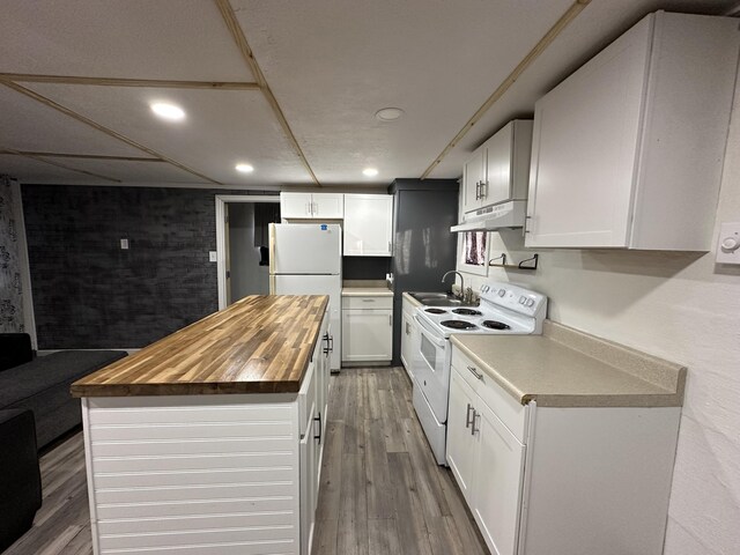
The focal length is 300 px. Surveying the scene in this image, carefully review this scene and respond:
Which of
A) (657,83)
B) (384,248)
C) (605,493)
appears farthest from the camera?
(384,248)

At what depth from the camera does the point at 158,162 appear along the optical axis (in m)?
2.71

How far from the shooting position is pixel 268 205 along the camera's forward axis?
496 cm

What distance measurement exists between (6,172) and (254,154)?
3.00 metres

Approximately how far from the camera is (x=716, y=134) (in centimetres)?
95

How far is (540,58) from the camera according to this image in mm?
1161

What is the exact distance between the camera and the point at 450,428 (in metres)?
1.80

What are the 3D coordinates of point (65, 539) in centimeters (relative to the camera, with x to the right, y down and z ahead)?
(-146, 126, 145)

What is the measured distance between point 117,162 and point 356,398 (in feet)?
9.99

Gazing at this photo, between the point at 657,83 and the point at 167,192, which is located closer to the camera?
the point at 657,83

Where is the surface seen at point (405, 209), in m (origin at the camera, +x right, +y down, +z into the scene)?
(0.39, -0.75, 3.34)

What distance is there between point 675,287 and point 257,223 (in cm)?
493

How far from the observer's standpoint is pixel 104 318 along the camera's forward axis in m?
3.78

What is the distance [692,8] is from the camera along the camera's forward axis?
3.02 feet

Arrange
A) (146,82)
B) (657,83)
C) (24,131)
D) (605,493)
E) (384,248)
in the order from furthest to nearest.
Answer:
(384,248) → (24,131) → (146,82) → (605,493) → (657,83)

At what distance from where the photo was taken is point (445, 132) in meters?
1.92

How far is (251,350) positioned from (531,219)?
58.2 inches

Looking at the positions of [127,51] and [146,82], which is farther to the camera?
[146,82]

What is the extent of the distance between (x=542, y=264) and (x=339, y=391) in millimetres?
2124

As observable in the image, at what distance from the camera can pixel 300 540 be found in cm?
103

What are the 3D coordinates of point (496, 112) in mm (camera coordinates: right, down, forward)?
(684, -891, 1626)

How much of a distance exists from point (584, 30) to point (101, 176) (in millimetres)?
4293
